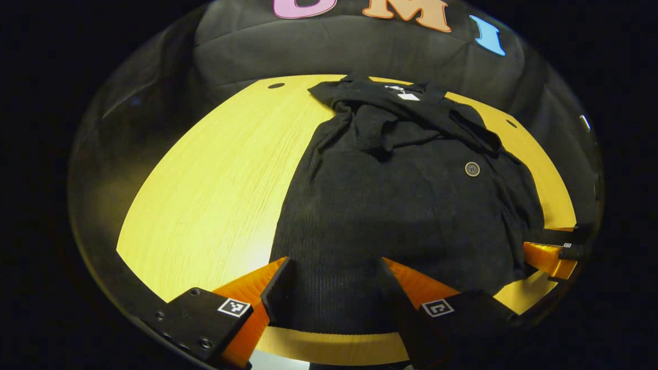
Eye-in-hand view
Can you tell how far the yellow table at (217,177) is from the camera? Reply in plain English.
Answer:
Estimated at 19.8 centimeters.
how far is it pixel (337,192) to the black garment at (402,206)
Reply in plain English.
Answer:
Estimated: 6.4 centimeters.
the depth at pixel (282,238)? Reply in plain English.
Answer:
Looks like 14.4 centimeters.
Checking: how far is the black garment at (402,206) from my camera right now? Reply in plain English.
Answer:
The camera is 15.5 centimeters from the black garment at (402,206).
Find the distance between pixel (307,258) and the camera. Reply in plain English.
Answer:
About 13.1 centimeters from the camera.
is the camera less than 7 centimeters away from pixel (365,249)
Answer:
no
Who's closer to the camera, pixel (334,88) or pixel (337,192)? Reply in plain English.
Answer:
pixel (337,192)
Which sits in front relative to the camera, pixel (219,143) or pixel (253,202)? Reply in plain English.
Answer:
Pixel (253,202), by the look of it.
